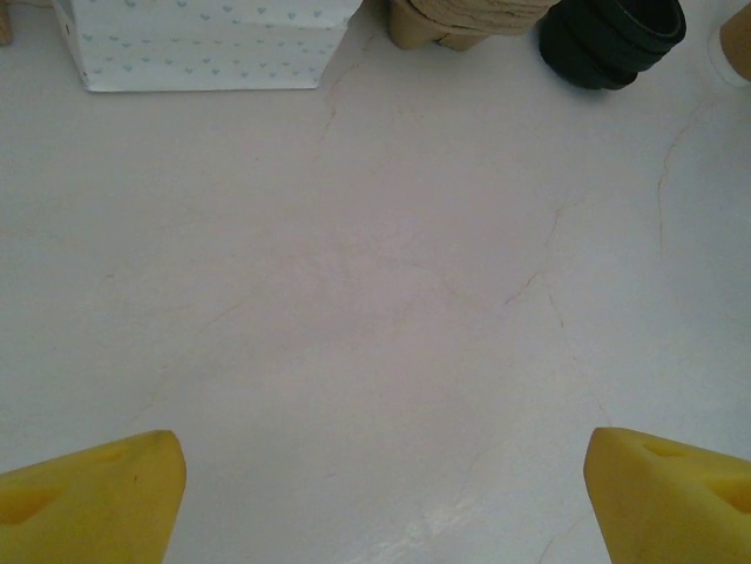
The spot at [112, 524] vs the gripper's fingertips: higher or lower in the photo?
lower
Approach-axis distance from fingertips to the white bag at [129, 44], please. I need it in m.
0.140 m
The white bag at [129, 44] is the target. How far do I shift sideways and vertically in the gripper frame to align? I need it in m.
left: 0.103 m, then up: 0.078 m
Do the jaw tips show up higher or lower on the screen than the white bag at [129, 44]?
lower
